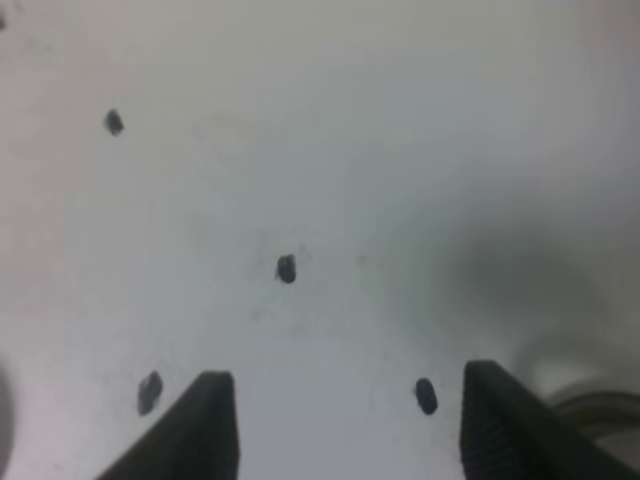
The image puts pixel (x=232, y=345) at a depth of 9.7 inches.
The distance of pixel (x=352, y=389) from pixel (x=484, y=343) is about 2.2 inches.
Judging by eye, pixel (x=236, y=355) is 9.6 inches from the camera.
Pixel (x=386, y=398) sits 9.6 inches from the camera.
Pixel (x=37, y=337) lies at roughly 9.7 inches from the camera.
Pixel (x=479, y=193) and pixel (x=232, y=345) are 4.7 inches apart.
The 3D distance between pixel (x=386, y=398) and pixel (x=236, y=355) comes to 2.5 inches.
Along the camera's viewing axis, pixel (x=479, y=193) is 9.9 inches out.
